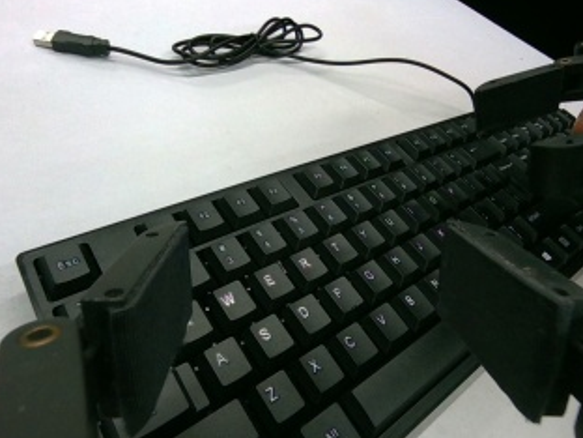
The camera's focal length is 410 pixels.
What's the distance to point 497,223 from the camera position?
Approximately 23.3 centimetres
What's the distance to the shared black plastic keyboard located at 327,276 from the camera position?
Approximately 17.6 centimetres
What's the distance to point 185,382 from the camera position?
Approximately 13.1 centimetres
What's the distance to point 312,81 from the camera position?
Approximately 32.3 centimetres
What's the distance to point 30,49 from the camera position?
Approximately 25.7 centimetres
